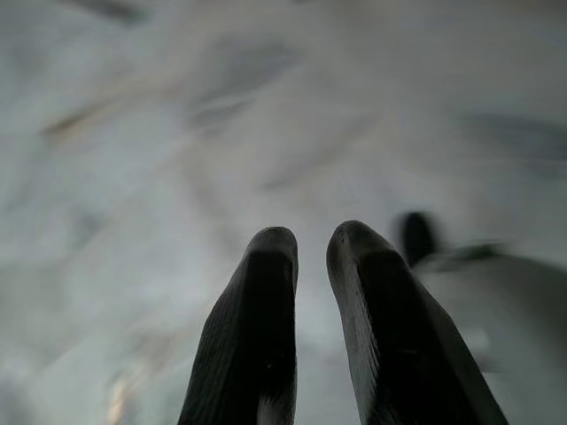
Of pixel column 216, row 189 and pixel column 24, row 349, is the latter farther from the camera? yes
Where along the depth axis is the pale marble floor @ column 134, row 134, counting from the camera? roughly 815 millimeters
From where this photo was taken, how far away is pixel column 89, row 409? roughly 865 millimeters
